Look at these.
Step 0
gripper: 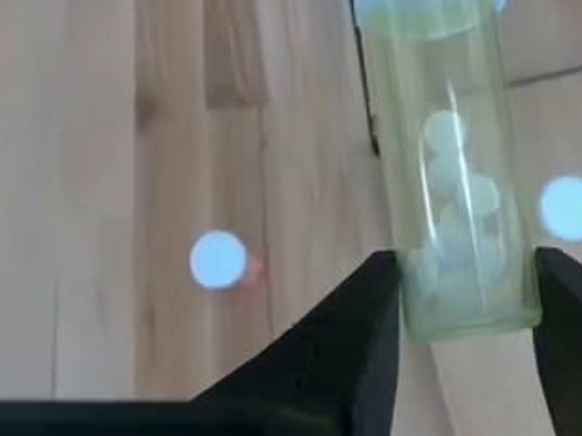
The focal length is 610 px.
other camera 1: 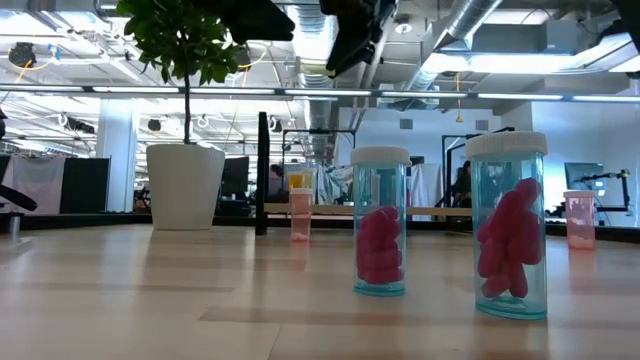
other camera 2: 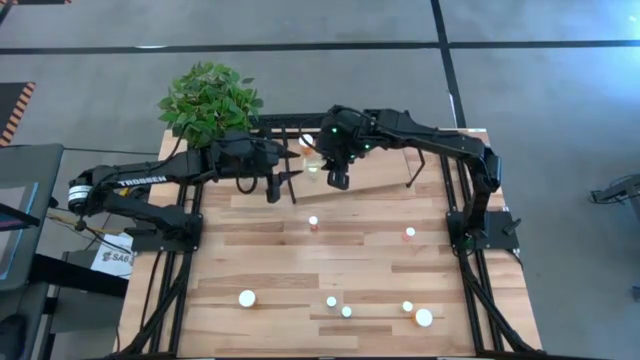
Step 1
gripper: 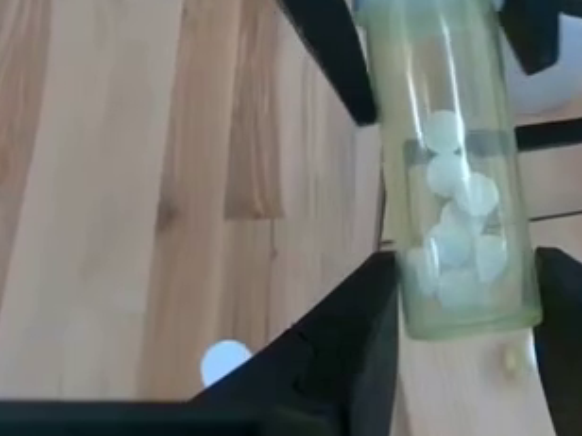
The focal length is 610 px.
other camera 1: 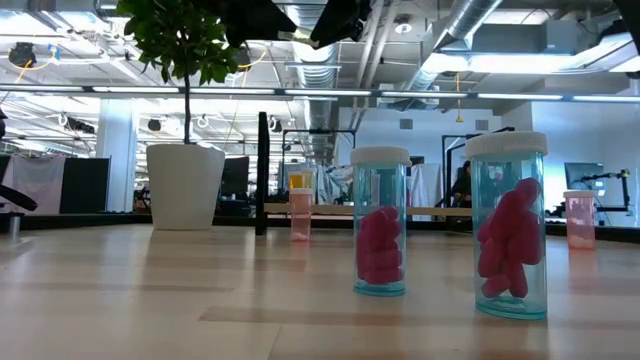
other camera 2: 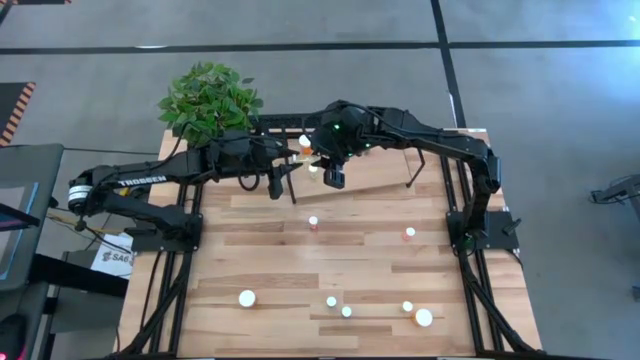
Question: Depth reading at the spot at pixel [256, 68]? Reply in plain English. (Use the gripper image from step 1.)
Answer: From the lens, the spot at pixel [256, 68] is about 45.7 centimetres away.

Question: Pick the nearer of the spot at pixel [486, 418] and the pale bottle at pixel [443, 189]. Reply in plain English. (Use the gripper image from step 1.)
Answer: Comparing the spot at pixel [486, 418] and the pale bottle at pixel [443, 189], the smaller distance from the camera belongs to the pale bottle at pixel [443, 189].

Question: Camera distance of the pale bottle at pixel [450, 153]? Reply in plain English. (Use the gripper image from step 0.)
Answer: The image puts the pale bottle at pixel [450, 153] at a depth of 9.7 centimetres.

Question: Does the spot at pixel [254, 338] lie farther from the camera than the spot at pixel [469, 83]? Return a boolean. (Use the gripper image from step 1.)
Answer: true

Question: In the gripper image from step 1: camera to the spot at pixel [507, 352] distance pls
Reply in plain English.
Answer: The scene depth at the spot at pixel [507, 352] is 33.5 centimetres.

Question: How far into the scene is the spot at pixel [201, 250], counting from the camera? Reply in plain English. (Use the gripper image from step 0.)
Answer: The range from the camera to the spot at pixel [201, 250] is 31.0 centimetres.

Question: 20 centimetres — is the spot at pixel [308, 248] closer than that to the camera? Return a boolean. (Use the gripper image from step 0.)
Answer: false

